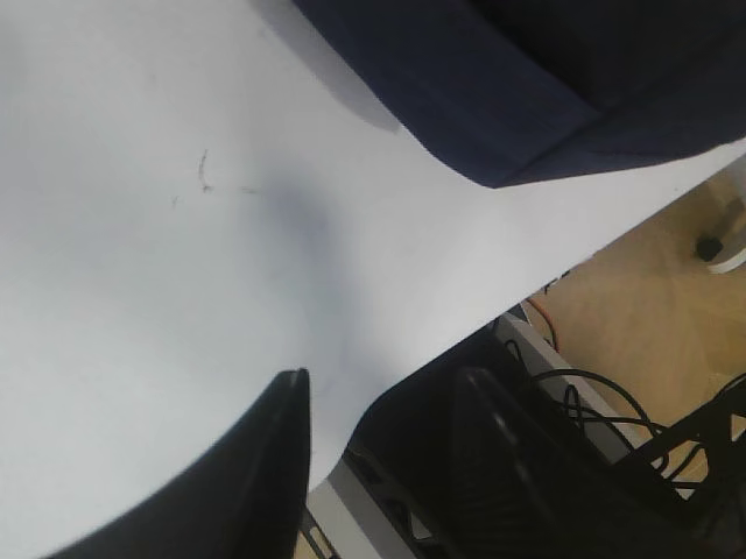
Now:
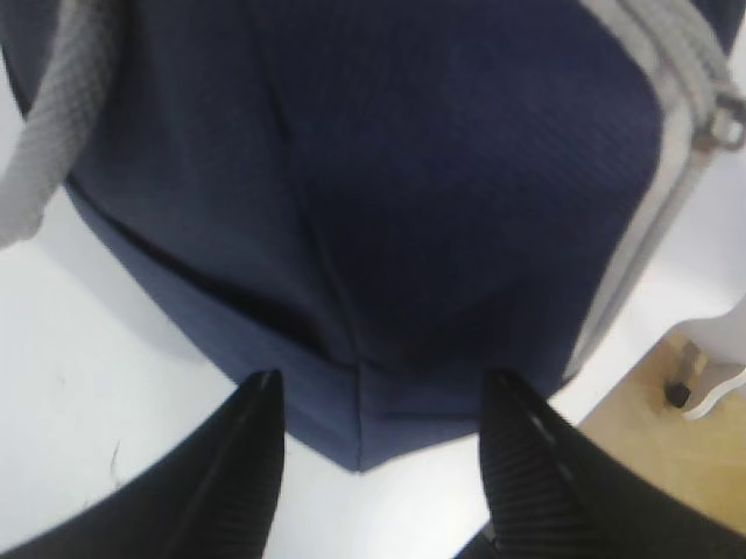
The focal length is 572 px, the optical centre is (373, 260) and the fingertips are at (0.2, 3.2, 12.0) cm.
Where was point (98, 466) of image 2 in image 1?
[187, 165]
